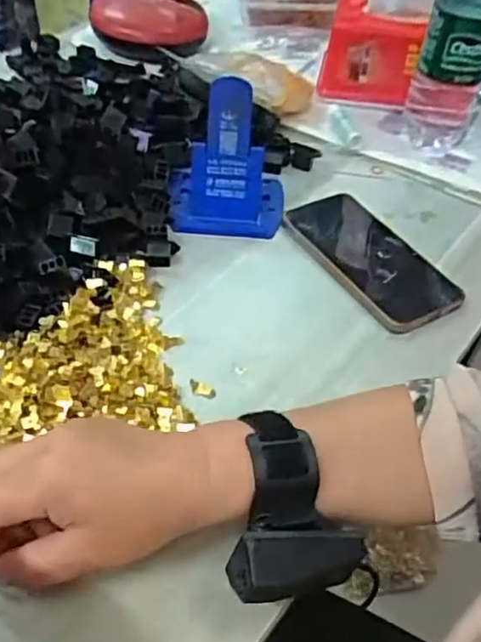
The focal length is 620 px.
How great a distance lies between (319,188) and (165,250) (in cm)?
17.0

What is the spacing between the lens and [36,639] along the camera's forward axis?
0.943 feet

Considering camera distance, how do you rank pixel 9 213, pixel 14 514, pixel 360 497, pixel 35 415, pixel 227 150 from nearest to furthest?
1. pixel 14 514
2. pixel 360 497
3. pixel 35 415
4. pixel 9 213
5. pixel 227 150

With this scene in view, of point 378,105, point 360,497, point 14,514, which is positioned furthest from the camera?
point 378,105

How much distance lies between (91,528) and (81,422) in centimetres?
5.9

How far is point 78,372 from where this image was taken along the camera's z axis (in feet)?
1.27

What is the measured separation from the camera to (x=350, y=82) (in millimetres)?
697

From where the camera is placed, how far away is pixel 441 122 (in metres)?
0.67

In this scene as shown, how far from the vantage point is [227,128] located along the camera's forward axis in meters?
0.53

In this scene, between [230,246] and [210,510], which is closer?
[210,510]

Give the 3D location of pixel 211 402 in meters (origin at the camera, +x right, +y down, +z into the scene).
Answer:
(-0.020, 0.056, 0.410)

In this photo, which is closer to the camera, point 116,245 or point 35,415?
point 35,415

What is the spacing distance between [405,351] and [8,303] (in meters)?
0.28

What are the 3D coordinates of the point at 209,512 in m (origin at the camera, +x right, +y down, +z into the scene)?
(-0.016, 0.098, 0.302)

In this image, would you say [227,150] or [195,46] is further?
[195,46]

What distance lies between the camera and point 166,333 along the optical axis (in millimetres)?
454

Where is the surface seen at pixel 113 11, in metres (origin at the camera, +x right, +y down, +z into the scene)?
(-0.139, -0.327, 0.749)

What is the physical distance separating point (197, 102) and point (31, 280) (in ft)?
0.91

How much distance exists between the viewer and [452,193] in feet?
2.01

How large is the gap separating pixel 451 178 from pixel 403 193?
0.196 feet

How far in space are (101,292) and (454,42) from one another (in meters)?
0.38

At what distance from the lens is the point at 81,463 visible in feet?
0.96

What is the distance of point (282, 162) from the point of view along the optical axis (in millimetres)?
617
